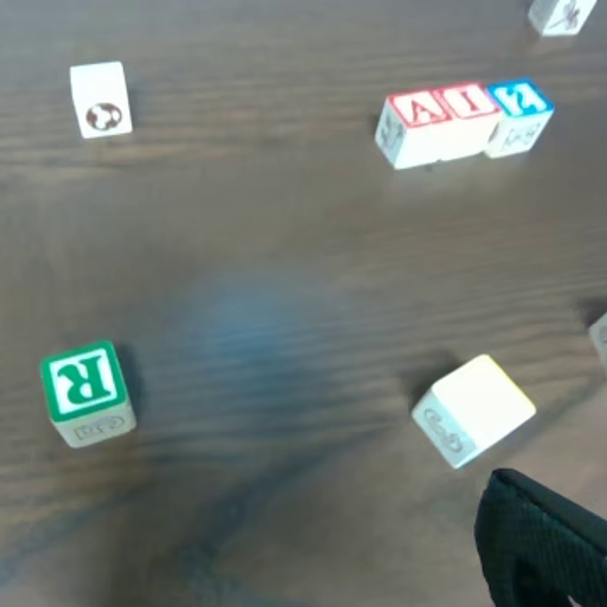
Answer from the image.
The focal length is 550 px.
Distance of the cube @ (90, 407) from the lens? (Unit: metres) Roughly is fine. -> It's about 0.21 metres away.
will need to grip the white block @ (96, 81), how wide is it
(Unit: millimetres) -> About 30 millimetres, judging by the image.
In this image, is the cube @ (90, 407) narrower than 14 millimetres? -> No.
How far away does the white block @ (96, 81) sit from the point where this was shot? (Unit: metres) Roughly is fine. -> Around 0.32 metres.
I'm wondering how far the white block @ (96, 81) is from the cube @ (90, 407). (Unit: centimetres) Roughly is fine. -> ~20 centimetres
